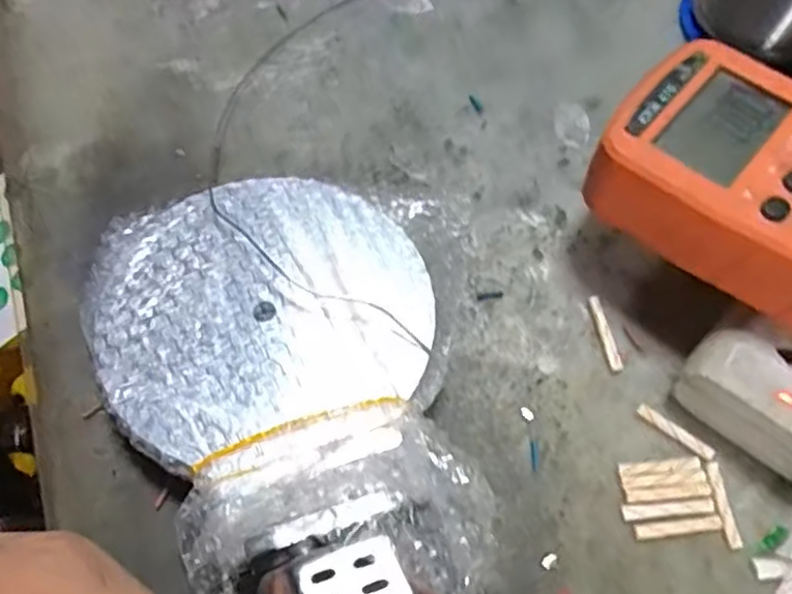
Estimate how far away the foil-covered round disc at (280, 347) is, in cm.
24.4
